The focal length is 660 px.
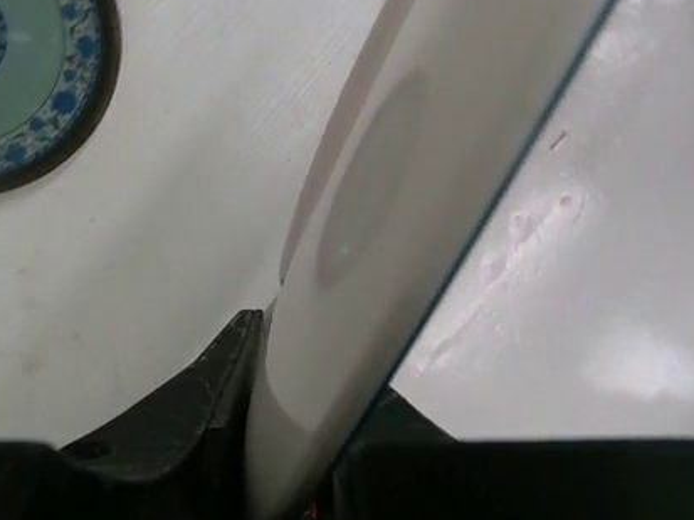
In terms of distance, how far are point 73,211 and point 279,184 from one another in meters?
0.118

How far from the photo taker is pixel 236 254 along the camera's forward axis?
0.388 m

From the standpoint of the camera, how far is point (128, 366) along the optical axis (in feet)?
1.232

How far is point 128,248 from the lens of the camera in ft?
1.174

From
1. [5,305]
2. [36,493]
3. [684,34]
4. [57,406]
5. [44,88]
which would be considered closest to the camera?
[36,493]

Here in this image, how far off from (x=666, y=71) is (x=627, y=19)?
0.059m

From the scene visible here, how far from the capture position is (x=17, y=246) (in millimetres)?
331

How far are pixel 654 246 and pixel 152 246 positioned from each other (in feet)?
1.326

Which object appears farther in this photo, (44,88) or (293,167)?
(293,167)

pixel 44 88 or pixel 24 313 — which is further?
pixel 24 313

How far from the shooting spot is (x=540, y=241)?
1.607ft

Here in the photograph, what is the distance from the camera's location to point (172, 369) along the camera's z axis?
38.9 centimetres

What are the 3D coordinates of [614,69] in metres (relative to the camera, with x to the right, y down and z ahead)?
(0.191, -0.137, 0.480)

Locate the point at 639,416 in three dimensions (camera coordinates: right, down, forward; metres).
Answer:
(0.259, 0.139, 0.599)

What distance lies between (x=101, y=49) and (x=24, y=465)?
12.35 inches

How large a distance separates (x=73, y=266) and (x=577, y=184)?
1.160ft

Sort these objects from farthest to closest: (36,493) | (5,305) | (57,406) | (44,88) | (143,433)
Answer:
(57,406) > (5,305) > (44,88) > (143,433) > (36,493)

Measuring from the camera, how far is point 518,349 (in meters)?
0.508

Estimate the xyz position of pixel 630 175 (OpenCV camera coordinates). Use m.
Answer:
(0.217, -0.065, 0.515)

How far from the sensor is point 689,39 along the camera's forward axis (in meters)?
0.506

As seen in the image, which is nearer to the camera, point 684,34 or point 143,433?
point 143,433

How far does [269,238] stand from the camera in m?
0.396
